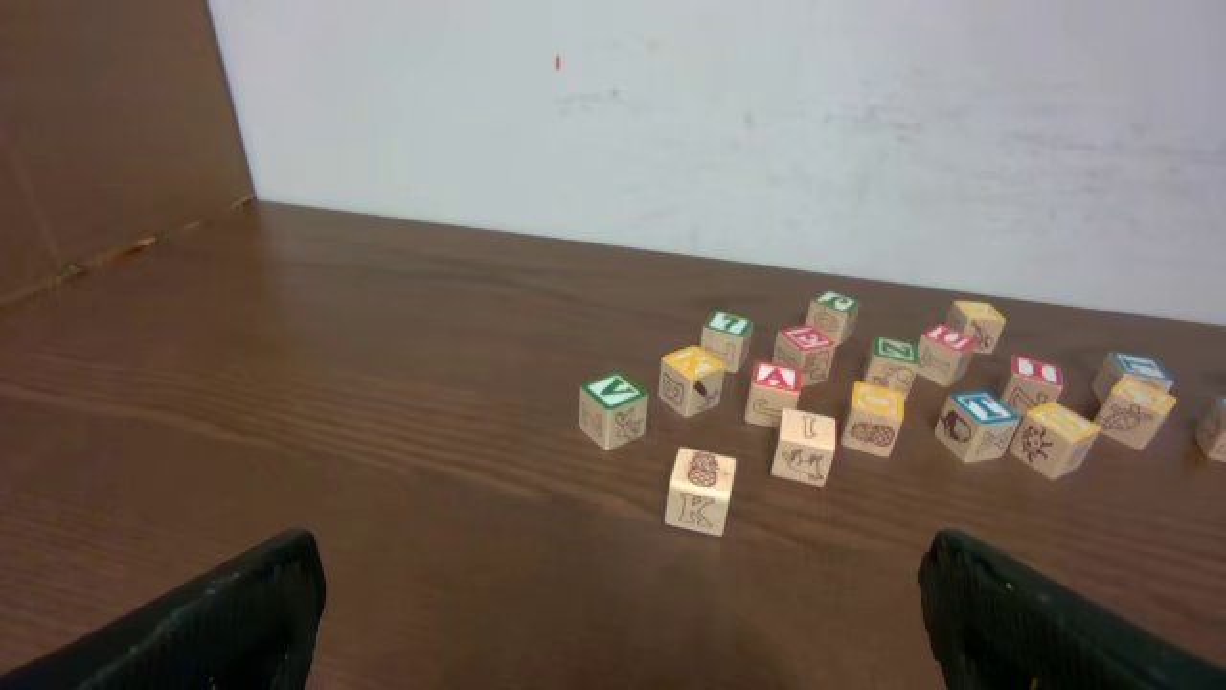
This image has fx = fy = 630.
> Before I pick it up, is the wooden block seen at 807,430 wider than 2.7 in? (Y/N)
N
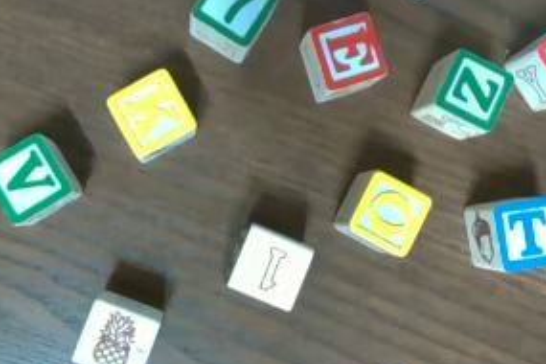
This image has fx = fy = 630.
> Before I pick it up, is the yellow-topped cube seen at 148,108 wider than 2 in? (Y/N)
N
